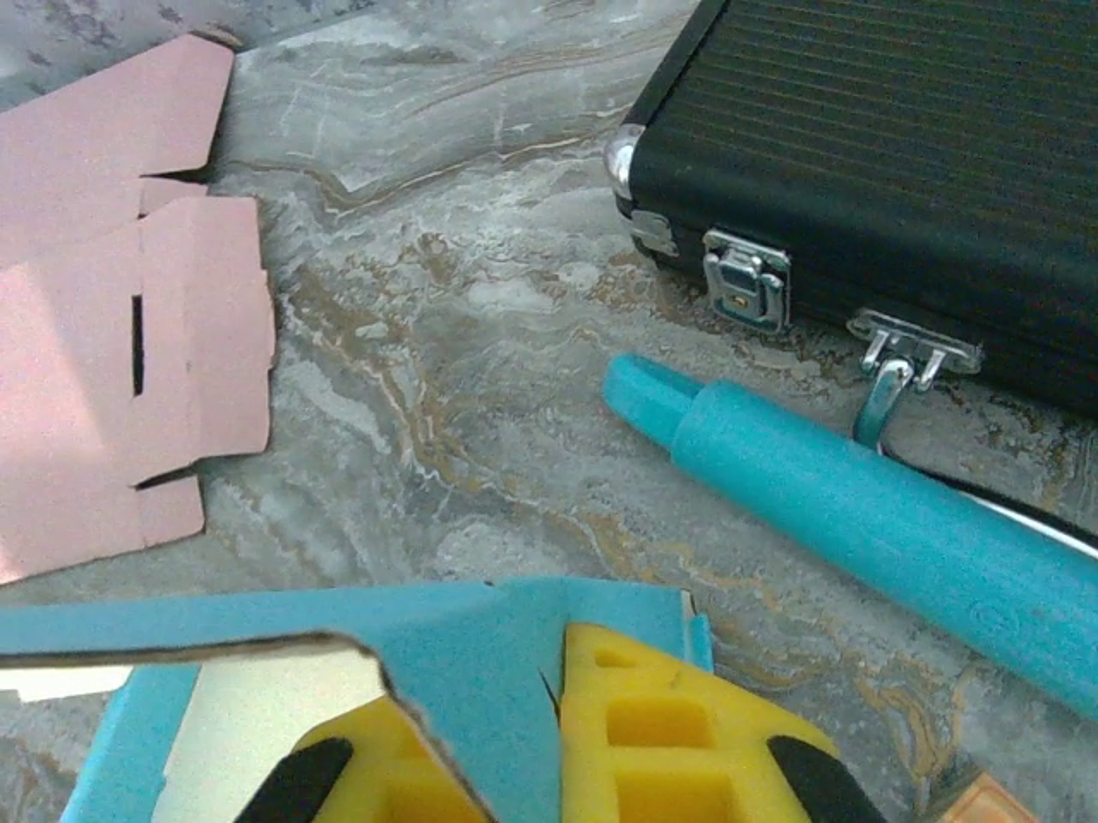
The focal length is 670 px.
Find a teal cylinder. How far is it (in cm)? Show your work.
Location: (858, 515)
Edge pixels: (838, 566), (900, 463)
Apparent size = √((900 − 838)² + (566 − 463)²) = 120 px
Actual size ≈ 3.2 cm
Distance = focal length × actual size / apparent size = 670 × 3.2 / 120 = 17.9 cm
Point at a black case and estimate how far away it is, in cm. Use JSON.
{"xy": [892, 155], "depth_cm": 16.8}
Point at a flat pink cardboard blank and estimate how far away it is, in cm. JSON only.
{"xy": [120, 326], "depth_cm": 31.0}
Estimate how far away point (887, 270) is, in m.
0.168
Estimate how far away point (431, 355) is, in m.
0.275
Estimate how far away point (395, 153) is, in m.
0.324
